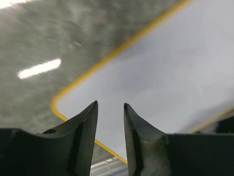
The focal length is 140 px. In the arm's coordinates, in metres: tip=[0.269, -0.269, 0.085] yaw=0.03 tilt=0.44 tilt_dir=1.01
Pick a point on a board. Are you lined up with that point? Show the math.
Board: pixel (164, 73)
Spot straight below the gripper: (99, 75)
Gap right in the image ≈ 0.109 m
Gap up in the image ≈ -0.007 m
Image right, in the arm's axes = (cos(yaw), sin(yaw)) = (cos(0.03), sin(0.03)) = (1.000, 0.030)
Image up, in the arm's axes = (-sin(yaw), cos(yaw)) = (-0.030, 1.000)
Move = gap right * image right + gap up * image up = 0.109 * (1.000, 0.030) + (-0.007) * (-0.030, 1.000) = (0.109, -0.004) m
Target = tip + move = (0.269, -0.269) + (0.109, -0.004) = (0.378, -0.273) m
Length of the move = sqrt(0.109^2 + (-0.004)^2) = 0.109 m
Lined up (within 0.02 m)? 0.109 >= 0.02, so no
